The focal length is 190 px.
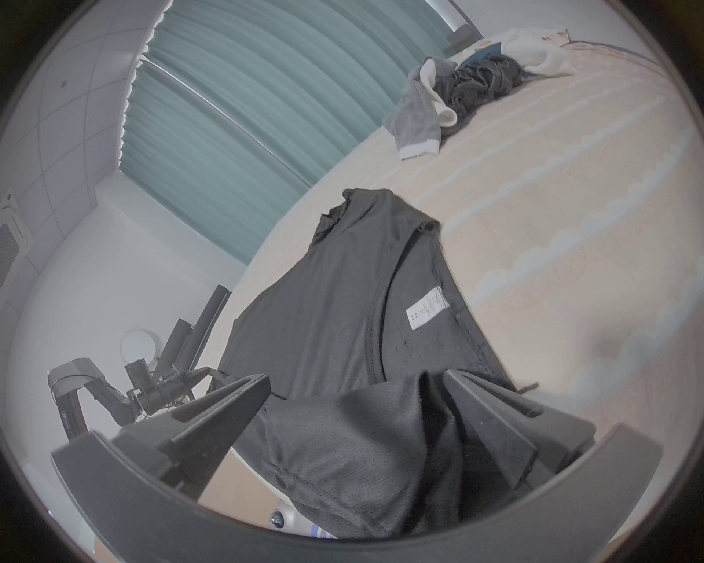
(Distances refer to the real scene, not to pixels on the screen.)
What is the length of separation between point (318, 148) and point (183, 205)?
1.856 m

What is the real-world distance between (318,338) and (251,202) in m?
2.118

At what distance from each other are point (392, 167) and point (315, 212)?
12.75 inches

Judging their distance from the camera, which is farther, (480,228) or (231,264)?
(231,264)

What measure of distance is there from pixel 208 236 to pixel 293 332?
2759 mm

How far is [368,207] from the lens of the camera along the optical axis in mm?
284

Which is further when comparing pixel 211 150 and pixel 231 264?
pixel 231 264

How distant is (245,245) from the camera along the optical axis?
7.548 feet

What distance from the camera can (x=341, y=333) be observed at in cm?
18.0

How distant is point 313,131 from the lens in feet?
4.151

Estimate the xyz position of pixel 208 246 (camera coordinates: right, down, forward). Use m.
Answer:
(-1.960, -0.484, 2.193)

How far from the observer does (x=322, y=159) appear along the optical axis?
4.746 ft

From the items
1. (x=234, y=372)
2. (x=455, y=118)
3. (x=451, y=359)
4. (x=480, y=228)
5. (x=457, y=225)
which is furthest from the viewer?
(x=234, y=372)

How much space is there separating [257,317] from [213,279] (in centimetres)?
241.8

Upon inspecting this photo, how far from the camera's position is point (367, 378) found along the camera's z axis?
12.6 centimetres

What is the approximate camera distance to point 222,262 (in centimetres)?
229.6

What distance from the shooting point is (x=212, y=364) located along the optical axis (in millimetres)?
549

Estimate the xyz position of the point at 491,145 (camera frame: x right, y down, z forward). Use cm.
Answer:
(17.4, -16.9, 17.1)

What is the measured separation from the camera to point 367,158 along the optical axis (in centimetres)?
58.3

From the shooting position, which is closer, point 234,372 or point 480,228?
point 480,228

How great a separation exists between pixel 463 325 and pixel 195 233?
304.0cm

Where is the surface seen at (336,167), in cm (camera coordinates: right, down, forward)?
(-9.2, -71.2, 107.7)

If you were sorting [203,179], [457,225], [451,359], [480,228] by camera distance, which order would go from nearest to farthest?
[451,359]
[480,228]
[457,225]
[203,179]
